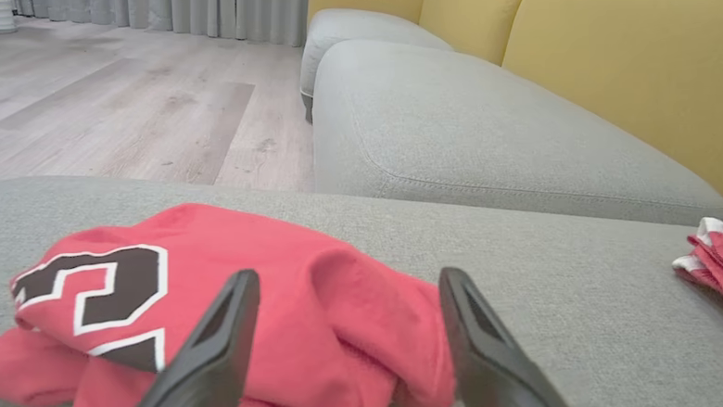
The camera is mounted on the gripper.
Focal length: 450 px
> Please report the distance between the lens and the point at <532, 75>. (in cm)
Approx. 136.9cm.
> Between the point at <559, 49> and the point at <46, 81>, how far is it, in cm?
Approx. 192.5cm.
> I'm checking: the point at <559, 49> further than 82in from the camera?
No.
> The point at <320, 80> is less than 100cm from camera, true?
No.
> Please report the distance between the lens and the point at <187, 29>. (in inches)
Approx. 132.6in.
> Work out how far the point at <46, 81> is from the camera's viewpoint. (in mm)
Approx. 1860mm.
